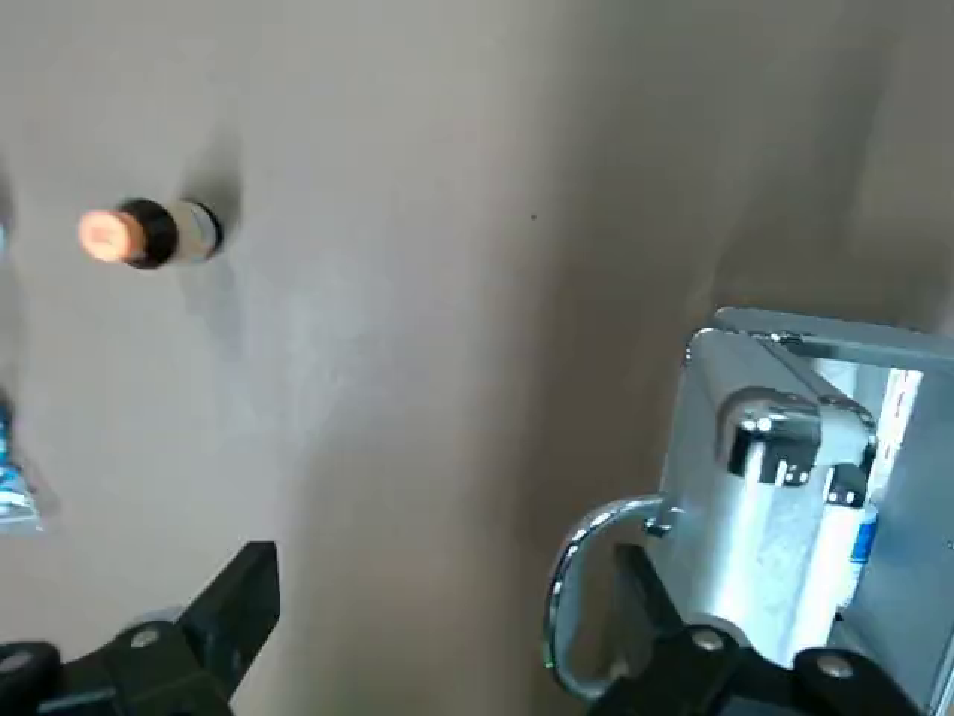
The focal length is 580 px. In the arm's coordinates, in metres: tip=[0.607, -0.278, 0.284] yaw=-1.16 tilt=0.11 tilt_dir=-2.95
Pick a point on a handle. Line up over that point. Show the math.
Handle: at (561, 618)
Spot straight below the gripper: (484, 342)
Gap right in the picture ≈ 0.040 m
Gap up in the picture ≈ -0.079 m
Picture right, in the arm's axes = (cos(yaw), sin(yaw)) = (cos(-1.16), sin(-1.16)) = (0.399, -0.917)
Picture up, in the arm's axes = (-sin(yaw), cos(yaw)) = (0.917, 0.399)
Move = gap right * picture right + gap up * picture up = 0.040 * (0.399, -0.917) + (-0.079) * (0.917, 0.399) = (-0.056, -0.068) m
Target = tip + move = (0.607, -0.278) + (-0.056, -0.068) = (0.551, -0.346) m
Length of the move = sqrt((-0.056)^2 + (-0.068)^2) = 0.088 m
Lined up before moving (within 0.02 m)? 0.088 >= 0.02, so no
